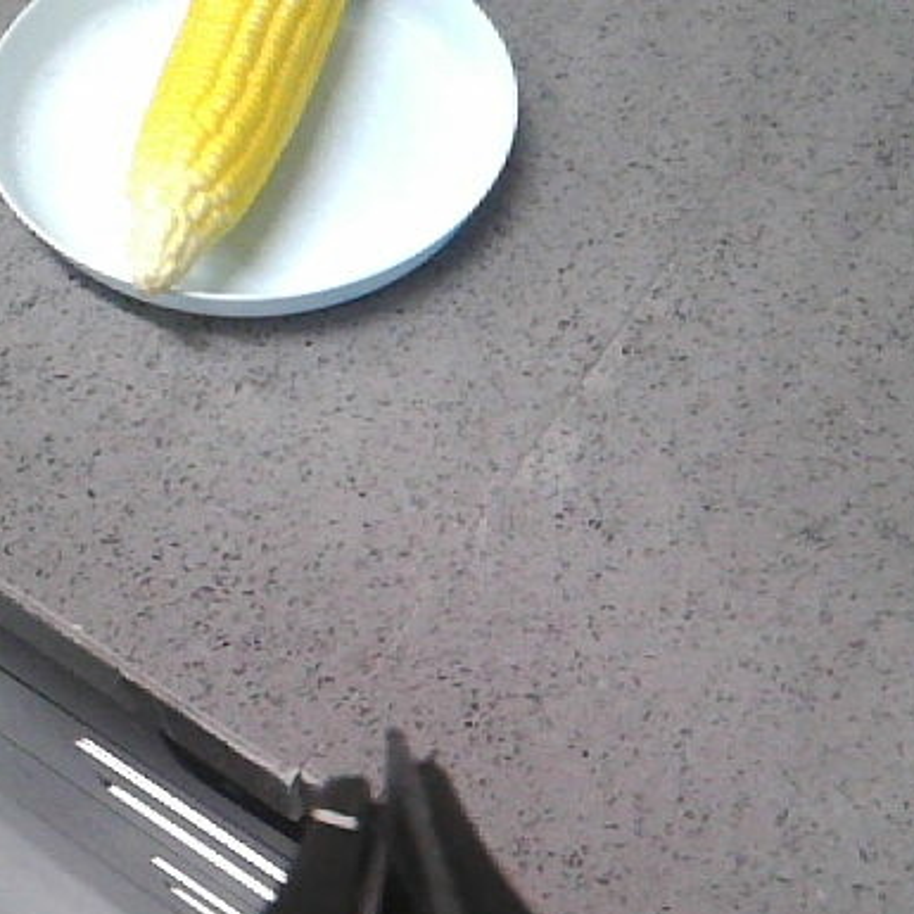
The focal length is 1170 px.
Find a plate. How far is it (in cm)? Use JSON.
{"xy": [402, 143], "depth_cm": 41.9}
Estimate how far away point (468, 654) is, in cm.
32.6
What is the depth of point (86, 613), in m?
0.330
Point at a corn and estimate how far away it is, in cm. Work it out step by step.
Location: (238, 81)
Edge pixels: (148, 108), (276, 159)
Apparent span = √((276 - 148)² + (159 - 108)²) = 138 px
Actual span ≈ 4.2 cm
Depth = focal length × actual span / apparent span = 1170 × 4.2 / 138 = 35.6 cm
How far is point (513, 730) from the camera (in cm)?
31.5
